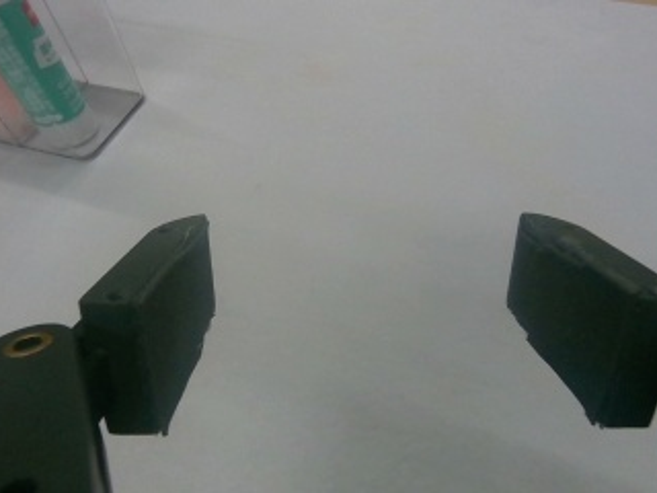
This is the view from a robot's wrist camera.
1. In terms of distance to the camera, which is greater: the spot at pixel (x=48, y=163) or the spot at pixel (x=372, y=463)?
The spot at pixel (x=48, y=163)
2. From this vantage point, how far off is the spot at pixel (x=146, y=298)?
About 2.8 inches
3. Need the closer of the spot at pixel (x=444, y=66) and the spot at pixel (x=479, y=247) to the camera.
The spot at pixel (x=479, y=247)
